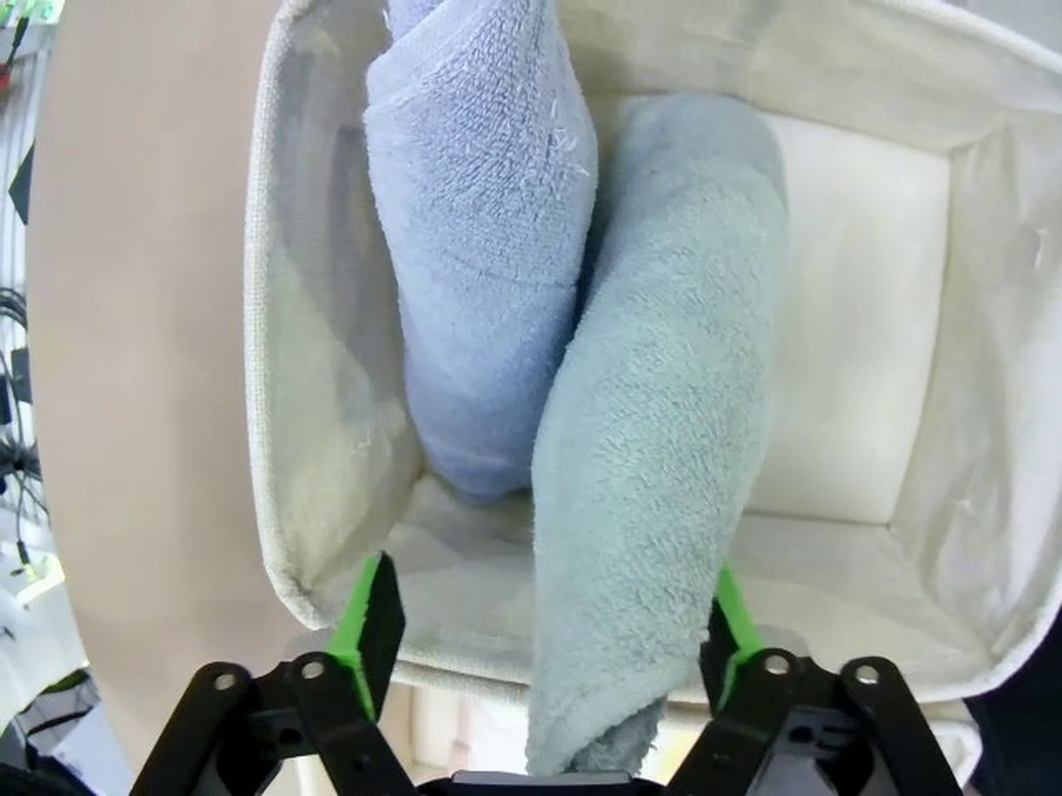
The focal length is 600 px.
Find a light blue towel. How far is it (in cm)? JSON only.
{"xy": [482, 140], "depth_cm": 13.7}
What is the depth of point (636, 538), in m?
0.12
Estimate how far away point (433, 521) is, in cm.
27.2
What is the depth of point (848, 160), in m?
0.24
